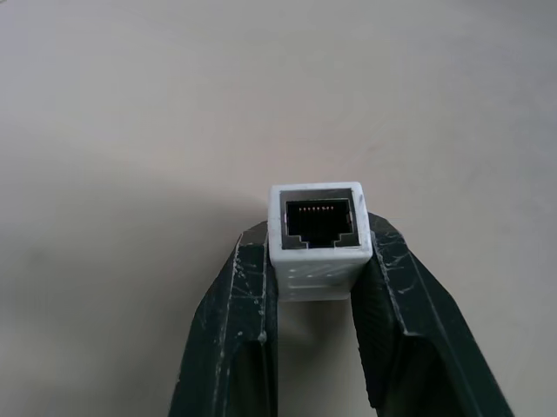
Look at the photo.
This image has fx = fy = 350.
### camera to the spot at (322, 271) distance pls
~0.076 metres

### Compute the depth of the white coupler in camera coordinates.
~0.080 metres

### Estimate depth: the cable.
no cable in view

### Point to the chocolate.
chocolate not found

